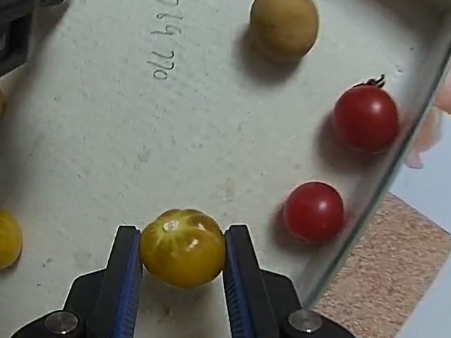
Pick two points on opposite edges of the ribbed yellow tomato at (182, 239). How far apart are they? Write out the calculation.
Actual span ≈ 2.1 cm
Endpoints: (182, 209), (182, 289)
Apparent span = 289 - 209 = 80 px
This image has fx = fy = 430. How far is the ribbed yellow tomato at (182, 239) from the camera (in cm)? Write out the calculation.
Distance from the camera = focal length * actual span / apparent span = 430 * 2.1 / 80 = 11.3 cm
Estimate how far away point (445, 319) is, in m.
0.131
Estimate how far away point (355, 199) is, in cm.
13.5
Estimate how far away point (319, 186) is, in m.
0.134
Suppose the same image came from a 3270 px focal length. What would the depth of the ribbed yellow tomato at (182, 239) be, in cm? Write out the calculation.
Distance from the camera = focal length * actual span / apparent span = 3270 * 2.1 / 80 = 85.8 cm
